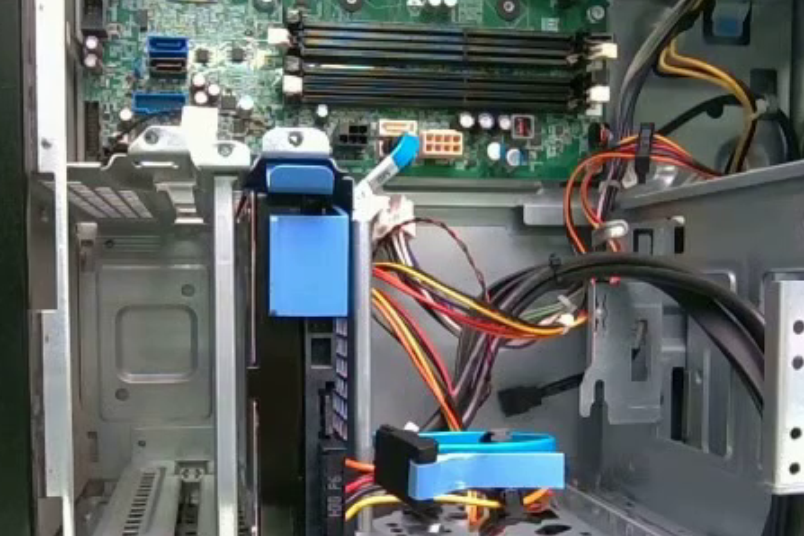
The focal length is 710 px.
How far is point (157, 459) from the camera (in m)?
0.330
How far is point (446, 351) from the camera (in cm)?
34.2
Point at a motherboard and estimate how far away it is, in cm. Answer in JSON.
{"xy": [333, 4], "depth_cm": 31.9}
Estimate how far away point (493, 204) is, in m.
0.344
